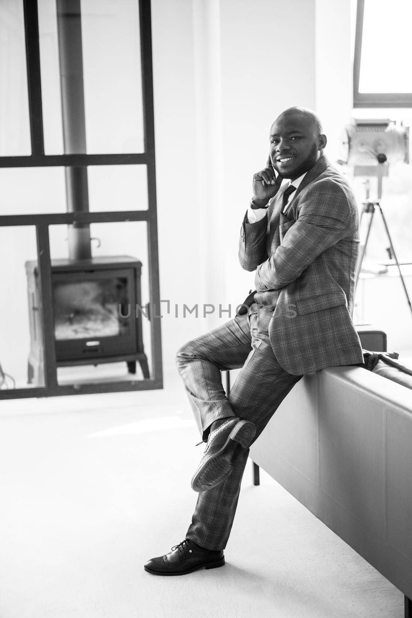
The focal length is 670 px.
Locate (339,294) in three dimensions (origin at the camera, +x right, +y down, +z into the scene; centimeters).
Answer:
(39, -4, 193)

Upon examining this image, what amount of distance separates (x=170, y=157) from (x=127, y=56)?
2.73ft

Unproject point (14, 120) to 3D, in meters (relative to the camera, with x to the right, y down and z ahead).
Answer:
(-1.05, -1.03, 3.66)

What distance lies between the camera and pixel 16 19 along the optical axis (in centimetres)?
358

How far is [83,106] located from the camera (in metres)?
3.72

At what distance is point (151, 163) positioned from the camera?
3.77 meters

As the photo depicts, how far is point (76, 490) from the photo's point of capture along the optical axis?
2.60m

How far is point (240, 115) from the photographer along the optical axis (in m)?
3.83

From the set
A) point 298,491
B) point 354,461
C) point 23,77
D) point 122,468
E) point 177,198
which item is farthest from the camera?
point 177,198

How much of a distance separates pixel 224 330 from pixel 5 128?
2.08 meters

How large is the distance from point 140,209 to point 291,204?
1889mm

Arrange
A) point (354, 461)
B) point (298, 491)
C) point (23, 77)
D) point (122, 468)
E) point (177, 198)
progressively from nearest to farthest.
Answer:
point (354, 461) → point (298, 491) → point (122, 468) → point (23, 77) → point (177, 198)

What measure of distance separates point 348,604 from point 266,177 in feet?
4.15

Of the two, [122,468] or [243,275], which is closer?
[122,468]

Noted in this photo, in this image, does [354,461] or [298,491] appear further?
[298,491]

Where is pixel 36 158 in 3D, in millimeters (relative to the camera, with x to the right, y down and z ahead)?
(-930, -823, 3645)

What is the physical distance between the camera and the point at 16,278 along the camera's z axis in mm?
3789

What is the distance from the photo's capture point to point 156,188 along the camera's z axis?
152 inches

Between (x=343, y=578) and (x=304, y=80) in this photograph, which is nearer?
(x=343, y=578)

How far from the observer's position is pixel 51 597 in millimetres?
1871

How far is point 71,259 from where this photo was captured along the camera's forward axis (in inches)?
148

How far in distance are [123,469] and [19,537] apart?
645 millimetres

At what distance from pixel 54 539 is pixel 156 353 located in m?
1.79
